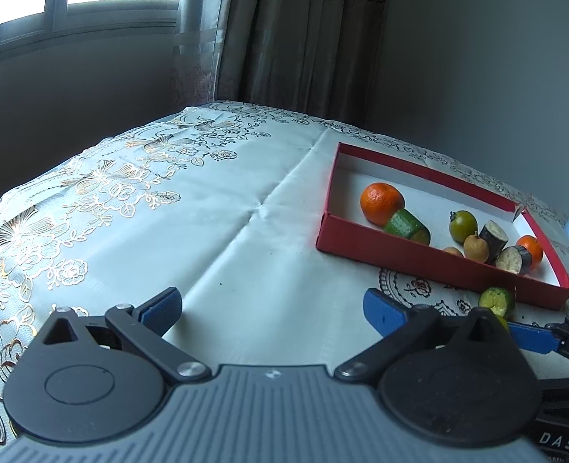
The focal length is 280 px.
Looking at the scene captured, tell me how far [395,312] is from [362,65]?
49.47 inches

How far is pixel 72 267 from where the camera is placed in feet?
0.509

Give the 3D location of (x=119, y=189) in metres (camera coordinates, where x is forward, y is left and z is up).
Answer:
(0.243, 0.168, 0.041)

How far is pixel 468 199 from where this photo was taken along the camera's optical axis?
33.5 cm

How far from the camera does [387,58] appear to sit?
1031 mm

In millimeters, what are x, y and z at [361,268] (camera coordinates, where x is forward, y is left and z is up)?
(211, -61, -29)

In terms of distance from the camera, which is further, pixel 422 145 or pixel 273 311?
pixel 422 145

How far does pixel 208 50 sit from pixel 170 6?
8.52 inches

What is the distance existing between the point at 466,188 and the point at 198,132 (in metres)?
0.416

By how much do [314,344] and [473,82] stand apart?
1221 mm

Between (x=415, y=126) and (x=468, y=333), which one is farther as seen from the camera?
(x=415, y=126)

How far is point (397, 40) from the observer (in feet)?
3.147

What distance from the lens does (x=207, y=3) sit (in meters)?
0.506

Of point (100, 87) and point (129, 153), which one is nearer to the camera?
point (129, 153)

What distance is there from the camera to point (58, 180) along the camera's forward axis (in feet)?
0.794

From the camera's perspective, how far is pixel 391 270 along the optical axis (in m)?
0.214

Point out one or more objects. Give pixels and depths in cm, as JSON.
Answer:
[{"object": "pale embroidered tablecloth", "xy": [220, 218], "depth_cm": 23.5}]

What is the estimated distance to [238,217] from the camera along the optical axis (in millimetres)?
239
